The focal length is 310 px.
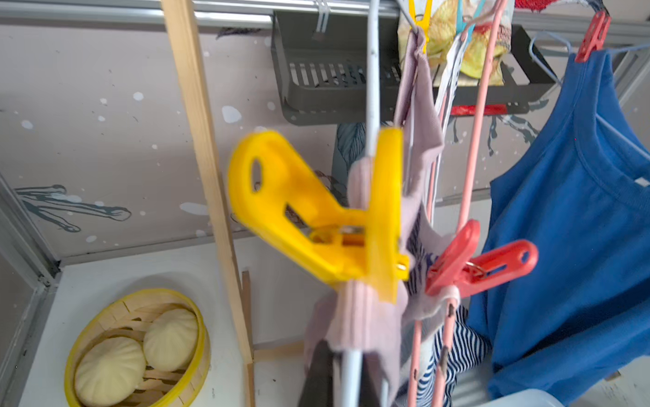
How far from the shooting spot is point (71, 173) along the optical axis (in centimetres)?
50.0

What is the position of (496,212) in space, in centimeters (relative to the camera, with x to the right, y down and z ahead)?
(26.3, 1.1, 47.3)

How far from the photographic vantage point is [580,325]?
0.38 metres

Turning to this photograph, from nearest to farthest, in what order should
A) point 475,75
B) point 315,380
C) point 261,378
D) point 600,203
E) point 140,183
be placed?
1. point 315,380
2. point 600,203
3. point 475,75
4. point 261,378
5. point 140,183

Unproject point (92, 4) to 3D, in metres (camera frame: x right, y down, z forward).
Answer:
(-0.262, -0.210, 0.338)

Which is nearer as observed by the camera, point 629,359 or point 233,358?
point 629,359

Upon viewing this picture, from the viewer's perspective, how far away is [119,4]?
342 mm

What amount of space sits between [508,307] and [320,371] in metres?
0.47

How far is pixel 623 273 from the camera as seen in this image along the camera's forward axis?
33.3 cm

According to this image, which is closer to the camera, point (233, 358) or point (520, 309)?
point (520, 309)

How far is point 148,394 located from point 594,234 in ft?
1.91

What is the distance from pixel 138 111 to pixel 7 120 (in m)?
0.16

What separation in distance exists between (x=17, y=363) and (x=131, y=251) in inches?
8.04

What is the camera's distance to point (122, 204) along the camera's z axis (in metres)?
0.57

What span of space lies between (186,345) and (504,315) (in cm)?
45.5

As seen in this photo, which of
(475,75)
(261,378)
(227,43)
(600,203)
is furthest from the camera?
(261,378)

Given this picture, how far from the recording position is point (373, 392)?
72 mm

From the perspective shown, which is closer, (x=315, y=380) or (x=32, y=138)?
(x=315, y=380)

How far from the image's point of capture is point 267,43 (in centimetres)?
45.8

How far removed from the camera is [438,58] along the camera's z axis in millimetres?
397

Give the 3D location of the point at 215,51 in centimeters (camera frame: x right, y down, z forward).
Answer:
(-16.1, -21.0, 44.5)

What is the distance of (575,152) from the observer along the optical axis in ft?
1.18

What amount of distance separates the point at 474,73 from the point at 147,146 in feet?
1.67
